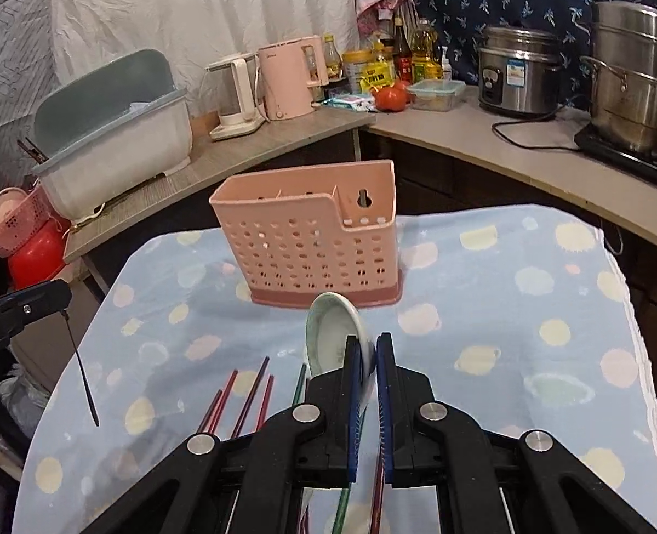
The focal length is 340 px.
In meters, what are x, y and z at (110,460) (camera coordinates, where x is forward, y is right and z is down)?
(0.274, -0.250, 0.210)

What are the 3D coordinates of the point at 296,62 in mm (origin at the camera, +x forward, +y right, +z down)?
(820, -103, -562)

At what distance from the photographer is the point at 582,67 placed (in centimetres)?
70.4

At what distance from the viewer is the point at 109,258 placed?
2.109 feet

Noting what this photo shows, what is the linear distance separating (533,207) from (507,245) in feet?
0.352

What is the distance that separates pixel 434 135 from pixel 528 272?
48.0 cm

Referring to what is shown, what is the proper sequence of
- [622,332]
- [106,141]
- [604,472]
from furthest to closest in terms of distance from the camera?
[106,141], [622,332], [604,472]

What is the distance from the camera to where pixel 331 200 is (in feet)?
0.993

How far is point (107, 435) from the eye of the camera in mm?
300

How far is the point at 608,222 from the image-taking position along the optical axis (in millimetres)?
423

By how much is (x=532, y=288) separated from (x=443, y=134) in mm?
514

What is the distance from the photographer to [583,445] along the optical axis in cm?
19.4

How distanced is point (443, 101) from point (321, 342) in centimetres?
90.0

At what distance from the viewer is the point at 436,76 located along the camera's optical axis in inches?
38.81

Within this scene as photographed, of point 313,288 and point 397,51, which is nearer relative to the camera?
point 313,288

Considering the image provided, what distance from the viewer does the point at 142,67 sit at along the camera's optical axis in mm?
660

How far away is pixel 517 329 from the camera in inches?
11.83

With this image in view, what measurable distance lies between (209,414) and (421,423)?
11.98 inches

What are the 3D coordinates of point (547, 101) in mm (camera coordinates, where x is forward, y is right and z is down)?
(702, 580, -456)

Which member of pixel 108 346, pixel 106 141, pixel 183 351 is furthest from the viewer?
pixel 106 141

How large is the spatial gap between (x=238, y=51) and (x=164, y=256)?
2.422ft

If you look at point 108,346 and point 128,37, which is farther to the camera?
point 128,37
